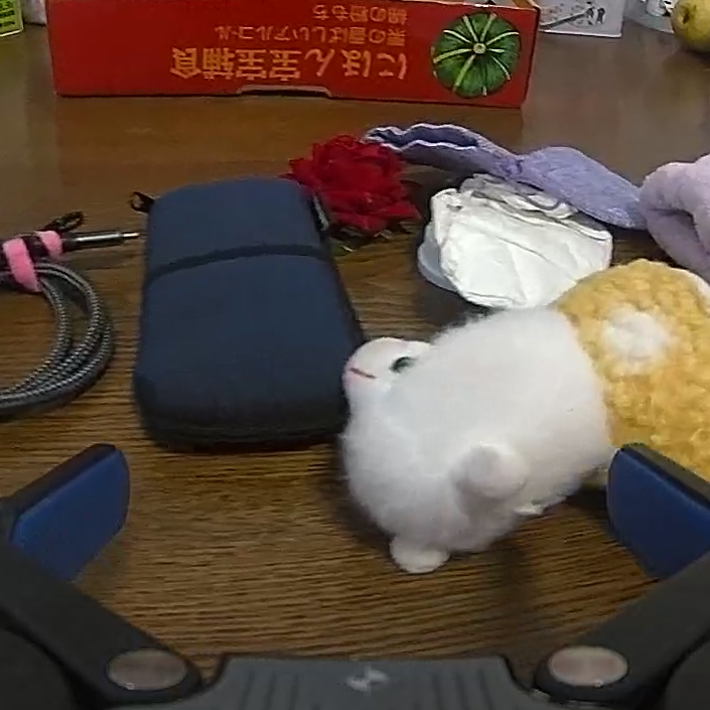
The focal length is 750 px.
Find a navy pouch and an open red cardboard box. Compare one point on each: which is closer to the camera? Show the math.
Navy pouch: pixel (239, 310), depth ≈ 23.4 cm
Open red cardboard box: pixel (294, 48), depth ≈ 46.8 cm
Compare the depths: 23.4 < 46.8
Answer: navy pouch
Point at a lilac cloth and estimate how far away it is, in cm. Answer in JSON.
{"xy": [536, 174], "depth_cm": 30.3}
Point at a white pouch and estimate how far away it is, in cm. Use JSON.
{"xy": [516, 250], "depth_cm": 28.4}
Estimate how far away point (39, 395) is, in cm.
21.8
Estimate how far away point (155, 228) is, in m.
0.284
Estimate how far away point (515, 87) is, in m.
0.488
